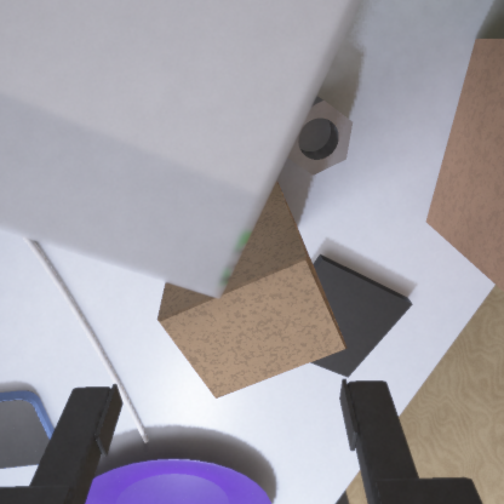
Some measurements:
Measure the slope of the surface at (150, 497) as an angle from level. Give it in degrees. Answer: 0 deg
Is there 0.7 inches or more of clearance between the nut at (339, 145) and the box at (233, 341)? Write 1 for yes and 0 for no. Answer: 0
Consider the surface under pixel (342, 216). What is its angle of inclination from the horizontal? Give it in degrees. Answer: 0 deg
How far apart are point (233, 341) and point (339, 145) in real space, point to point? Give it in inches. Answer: 4.6 inches
